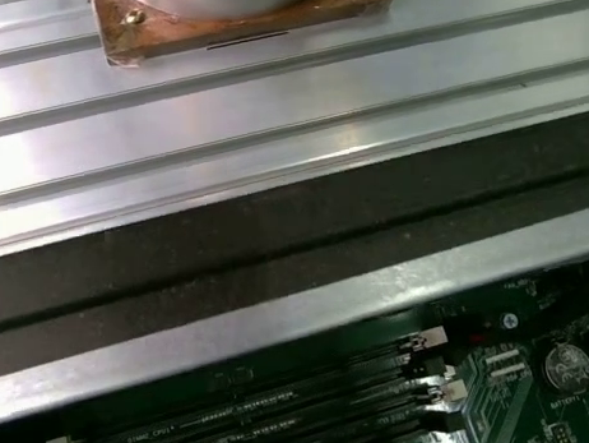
**Question:** Which is nearer to us in this shot, point <487, 294> or point <569, 79>?
**Answer:** point <487, 294>

**Question:** Which is nearer to us in this shot, point <171, 120> or point <276, 217>?
**Answer:** point <276, 217>

**Question:** Please tell me the depth of point <520, 40> as seen from the camera. Give it in cm. Digits only.
**Answer:** 29.7

**Question:** Distance of point <341, 83> from the lens, in cm? Digits only.
**Answer:** 27.7

**Question:** Give me the depth of point <195, 107>. Give it in cm. Digits only.
**Answer:** 26.4

